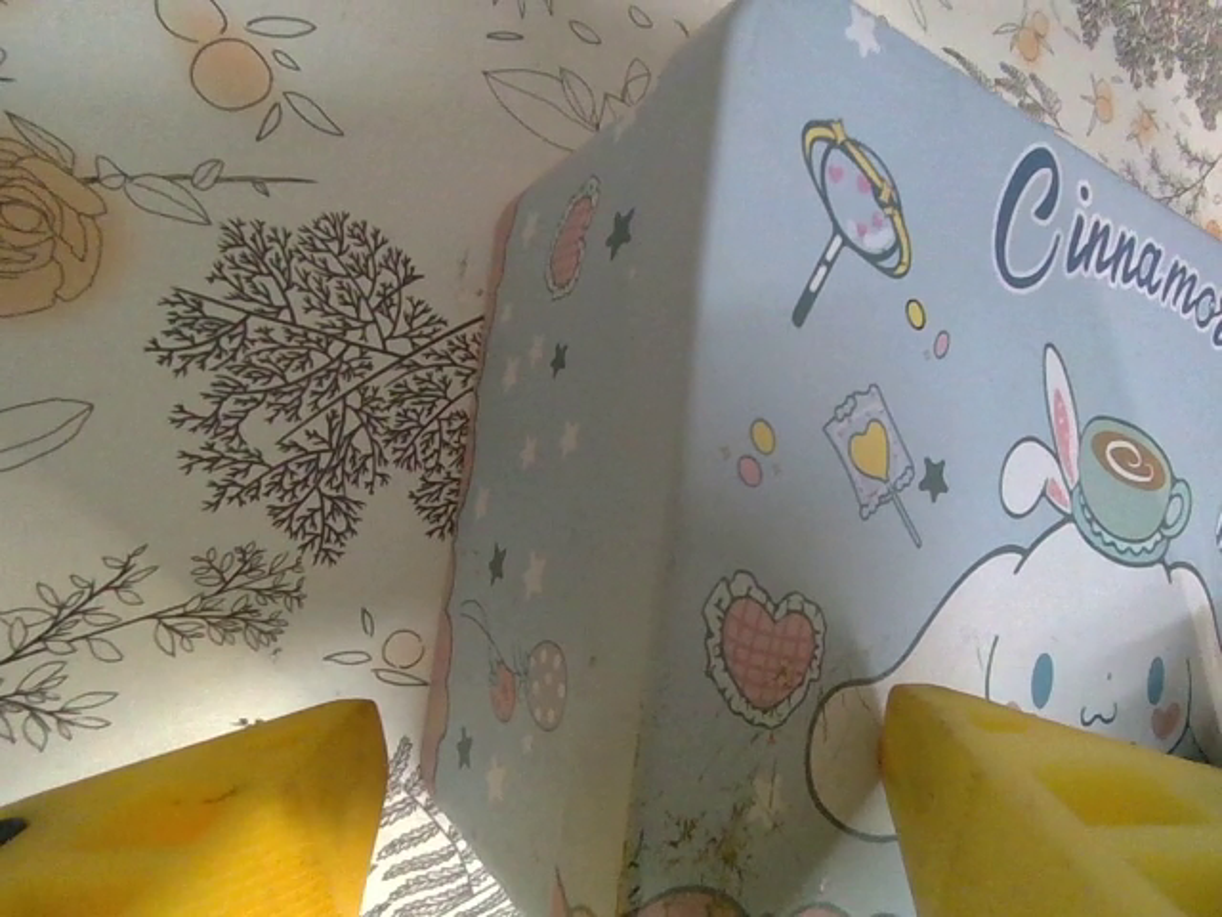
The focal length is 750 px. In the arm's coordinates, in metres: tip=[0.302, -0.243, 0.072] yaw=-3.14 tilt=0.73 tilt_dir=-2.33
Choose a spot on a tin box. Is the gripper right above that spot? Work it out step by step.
Tin box: pixel (766, 476)
Spot straight below the gripper: (631, 732)
Error right in the image ≈ 0.011 m
Error up in the image ≈ 0.032 m
Image right, in the arm's axes = (cos(yaw), sin(yaw)) = (cos(-3.14), sin(-3.14)) = (-1.000, -0.002)
Image up, in the arm's axes = (-sin(yaw), cos(yaw)) = (0.002, -1.000)
Move = error right * image right + error up * image up = 0.011 * (-1.000, -0.002) + 0.032 * (0.002, -1.000) = (-0.011, -0.032) m
Goal = tip + move = (0.302, -0.243) + (-0.011, -0.032) = (0.291, -0.275) m
Distance to move = sqrt((-0.011)^2 + (-0.032)^2) = 0.034 m
Lined up (within 0.02 m)? 0.034 >= 0.02, so no
